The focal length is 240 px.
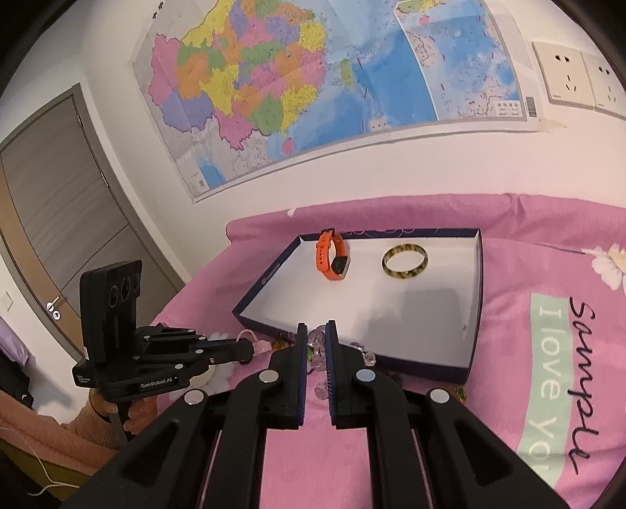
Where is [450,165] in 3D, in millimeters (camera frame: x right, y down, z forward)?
(201, -155, 287)

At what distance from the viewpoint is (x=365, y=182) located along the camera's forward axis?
0.390 m

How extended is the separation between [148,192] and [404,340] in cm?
131.8

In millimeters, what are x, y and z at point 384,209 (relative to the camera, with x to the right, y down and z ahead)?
(118, -103, 381)

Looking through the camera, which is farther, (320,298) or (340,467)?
(320,298)

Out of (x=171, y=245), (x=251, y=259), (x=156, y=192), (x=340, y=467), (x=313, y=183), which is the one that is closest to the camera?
(x=340, y=467)

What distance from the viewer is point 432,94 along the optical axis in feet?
0.754

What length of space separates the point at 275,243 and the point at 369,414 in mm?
490

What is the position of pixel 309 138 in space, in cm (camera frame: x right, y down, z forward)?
(-0.9, -23.8, 38.3)

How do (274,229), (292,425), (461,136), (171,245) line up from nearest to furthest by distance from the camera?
1. (292,425)
2. (461,136)
3. (274,229)
4. (171,245)

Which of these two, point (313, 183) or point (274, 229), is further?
point (274, 229)

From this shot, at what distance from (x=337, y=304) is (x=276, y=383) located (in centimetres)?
22.6

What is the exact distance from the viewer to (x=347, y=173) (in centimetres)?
39.8

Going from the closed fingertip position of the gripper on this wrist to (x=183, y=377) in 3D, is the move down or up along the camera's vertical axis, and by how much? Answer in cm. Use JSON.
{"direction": "down", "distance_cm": 4.6}

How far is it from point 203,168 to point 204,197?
0.122 meters

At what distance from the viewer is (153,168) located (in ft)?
2.566

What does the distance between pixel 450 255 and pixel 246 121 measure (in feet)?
1.492

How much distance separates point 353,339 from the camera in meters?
0.245

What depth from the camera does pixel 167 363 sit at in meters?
0.157

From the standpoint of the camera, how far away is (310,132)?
0.375 metres

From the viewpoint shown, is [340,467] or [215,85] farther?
[215,85]

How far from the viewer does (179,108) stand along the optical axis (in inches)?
18.73

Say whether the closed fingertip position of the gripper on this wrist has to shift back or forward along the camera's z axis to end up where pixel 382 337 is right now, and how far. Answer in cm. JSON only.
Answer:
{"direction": "forward", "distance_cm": 10.3}

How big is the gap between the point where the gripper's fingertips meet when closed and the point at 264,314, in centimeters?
22.0

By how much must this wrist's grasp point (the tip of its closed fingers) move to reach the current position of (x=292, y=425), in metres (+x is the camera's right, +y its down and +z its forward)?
(-0.008, 0.011, -0.066)

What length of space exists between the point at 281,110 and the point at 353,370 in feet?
1.443

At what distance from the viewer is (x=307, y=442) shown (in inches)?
6.82
